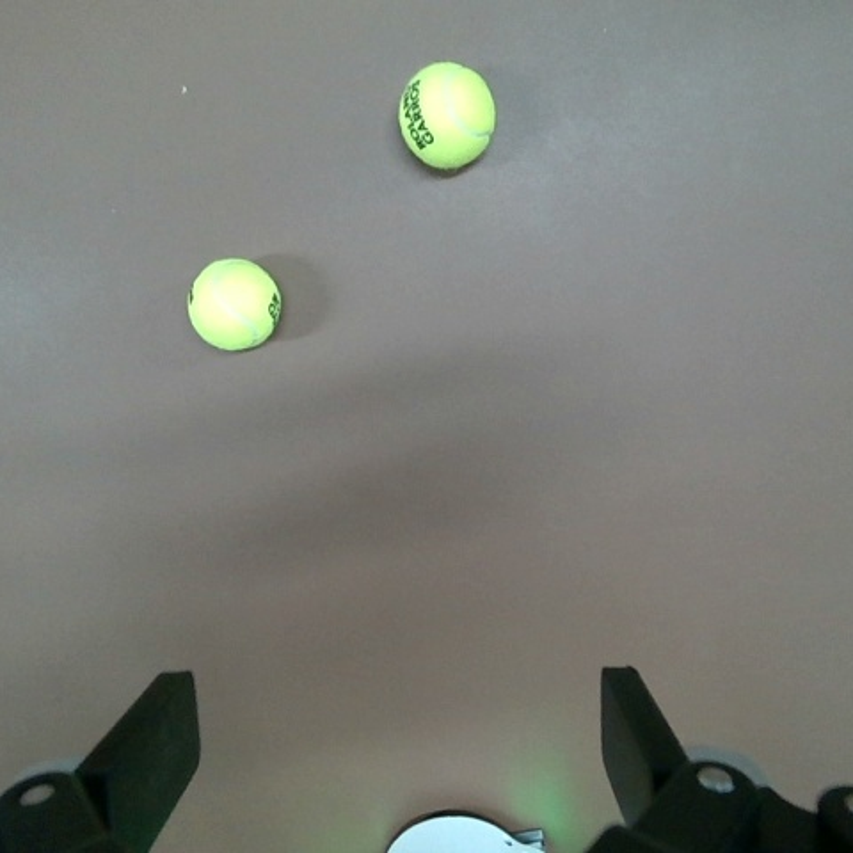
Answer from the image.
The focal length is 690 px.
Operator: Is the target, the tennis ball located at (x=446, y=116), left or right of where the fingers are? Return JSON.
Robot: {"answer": "right"}
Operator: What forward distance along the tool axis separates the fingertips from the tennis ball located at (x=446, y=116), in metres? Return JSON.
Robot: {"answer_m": 0.325}
